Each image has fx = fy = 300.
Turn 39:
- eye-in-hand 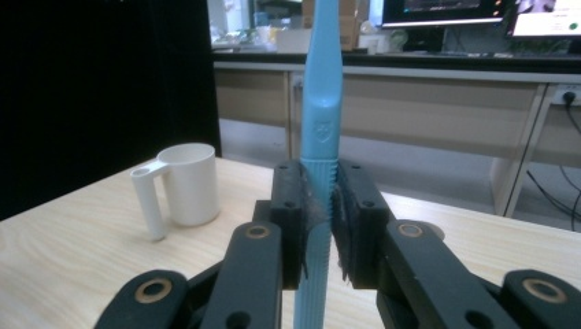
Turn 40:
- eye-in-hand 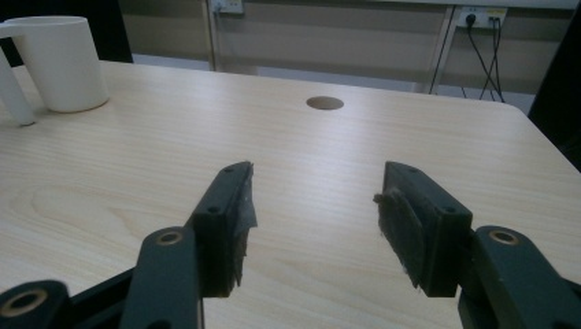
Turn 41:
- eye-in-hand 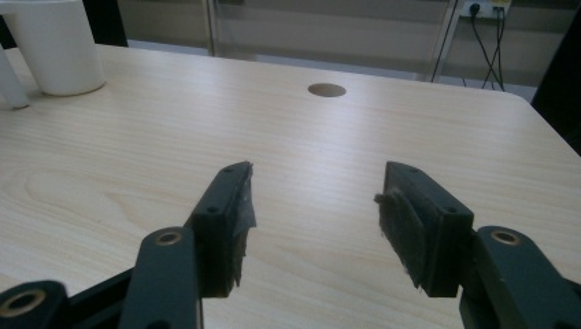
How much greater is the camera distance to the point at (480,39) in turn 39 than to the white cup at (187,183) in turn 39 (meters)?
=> Estimated 1.33 metres.
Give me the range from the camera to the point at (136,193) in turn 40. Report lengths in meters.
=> The depth is 0.23 metres.
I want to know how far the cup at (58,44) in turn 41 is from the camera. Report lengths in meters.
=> The camera is 0.31 metres from the cup at (58,44) in turn 41.
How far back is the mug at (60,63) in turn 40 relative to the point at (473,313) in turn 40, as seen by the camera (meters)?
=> About 0.26 metres further away.
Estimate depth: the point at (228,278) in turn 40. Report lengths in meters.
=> That's 0.07 metres.
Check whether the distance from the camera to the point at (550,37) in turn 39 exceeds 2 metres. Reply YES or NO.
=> NO
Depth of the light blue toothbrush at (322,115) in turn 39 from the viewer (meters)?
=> Close to 0.08 metres.
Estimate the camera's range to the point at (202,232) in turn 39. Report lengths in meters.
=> It's about 0.40 metres away.
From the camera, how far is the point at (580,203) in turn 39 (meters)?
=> Estimated at 1.58 metres.
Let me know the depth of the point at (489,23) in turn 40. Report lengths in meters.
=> Roughly 1.27 metres.
